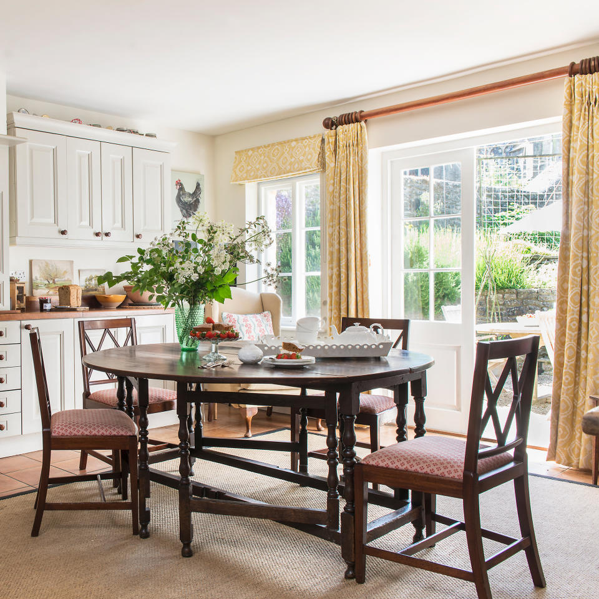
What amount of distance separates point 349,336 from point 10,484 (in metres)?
2.15

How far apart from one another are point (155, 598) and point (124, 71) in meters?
3.32

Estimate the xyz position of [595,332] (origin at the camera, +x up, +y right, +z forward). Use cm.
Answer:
(-19, 171, 343)

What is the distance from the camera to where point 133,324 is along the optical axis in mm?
3621

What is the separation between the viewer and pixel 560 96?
3709 mm

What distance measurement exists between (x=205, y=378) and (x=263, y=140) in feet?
12.1

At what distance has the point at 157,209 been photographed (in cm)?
505

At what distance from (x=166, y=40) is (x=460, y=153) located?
85.6 inches

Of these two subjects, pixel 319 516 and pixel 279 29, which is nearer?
pixel 319 516

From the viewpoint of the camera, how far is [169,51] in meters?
3.68

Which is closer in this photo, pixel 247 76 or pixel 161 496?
pixel 161 496

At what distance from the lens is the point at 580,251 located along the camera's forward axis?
3488 millimetres

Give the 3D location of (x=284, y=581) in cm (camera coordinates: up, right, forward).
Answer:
(-103, -6, 217)

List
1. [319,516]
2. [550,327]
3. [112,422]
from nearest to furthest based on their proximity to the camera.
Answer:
[319,516] < [112,422] < [550,327]

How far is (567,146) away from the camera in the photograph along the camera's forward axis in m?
3.57

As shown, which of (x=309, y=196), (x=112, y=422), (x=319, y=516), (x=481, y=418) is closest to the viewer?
(x=481, y=418)

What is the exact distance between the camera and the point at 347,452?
2.15 m

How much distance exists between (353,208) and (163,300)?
2.19 m

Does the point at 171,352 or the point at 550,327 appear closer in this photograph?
the point at 171,352

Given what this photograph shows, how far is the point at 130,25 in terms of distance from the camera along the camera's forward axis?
3.29m

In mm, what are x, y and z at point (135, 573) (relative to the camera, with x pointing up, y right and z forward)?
(-1026, -613, 2223)

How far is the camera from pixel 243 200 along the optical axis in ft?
18.4

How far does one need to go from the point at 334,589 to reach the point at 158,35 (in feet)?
9.93
